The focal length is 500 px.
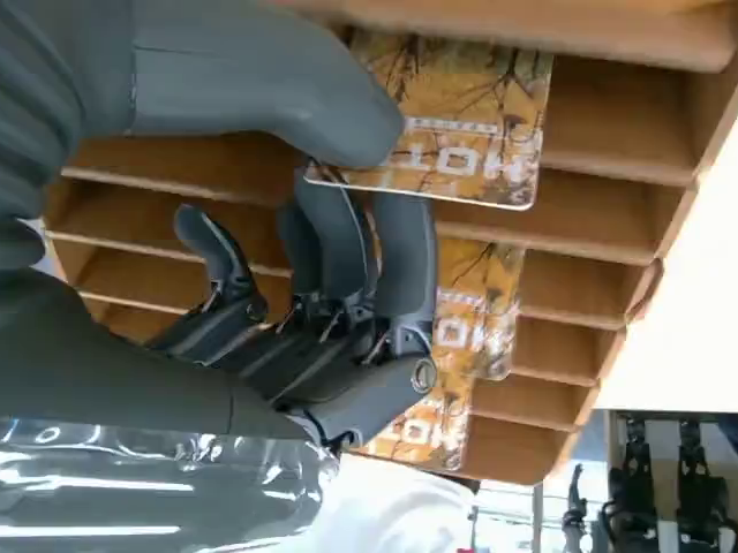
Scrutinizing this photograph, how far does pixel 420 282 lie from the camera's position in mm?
135

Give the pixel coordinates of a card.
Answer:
[449,120]

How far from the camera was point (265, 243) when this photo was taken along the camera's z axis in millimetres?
195

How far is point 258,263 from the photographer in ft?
0.629

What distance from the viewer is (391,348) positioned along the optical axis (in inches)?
5.12
